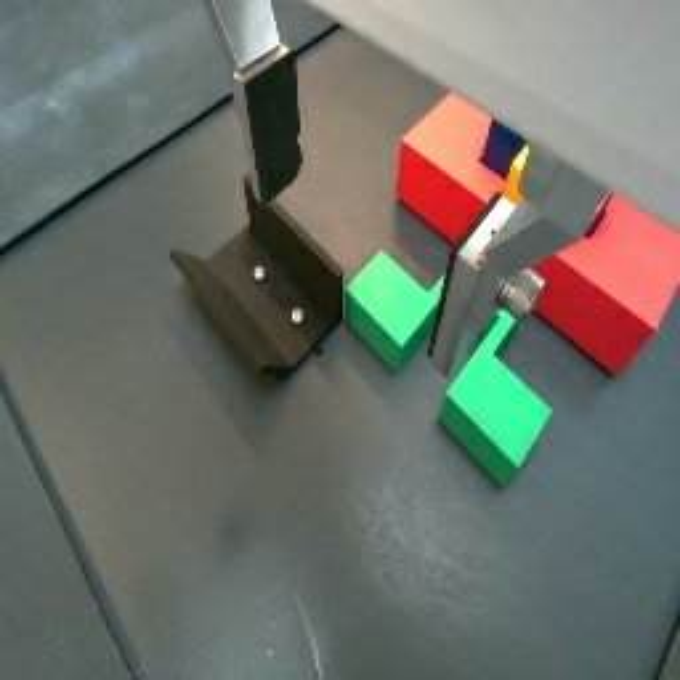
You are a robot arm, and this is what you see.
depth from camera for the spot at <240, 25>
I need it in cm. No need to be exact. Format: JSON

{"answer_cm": 13}

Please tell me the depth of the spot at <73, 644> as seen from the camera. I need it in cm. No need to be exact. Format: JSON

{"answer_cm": 24}

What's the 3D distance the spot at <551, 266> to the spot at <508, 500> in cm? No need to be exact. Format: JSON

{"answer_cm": 14}

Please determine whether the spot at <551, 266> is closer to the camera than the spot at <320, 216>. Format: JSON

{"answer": true}

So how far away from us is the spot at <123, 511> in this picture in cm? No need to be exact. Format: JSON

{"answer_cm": 29}

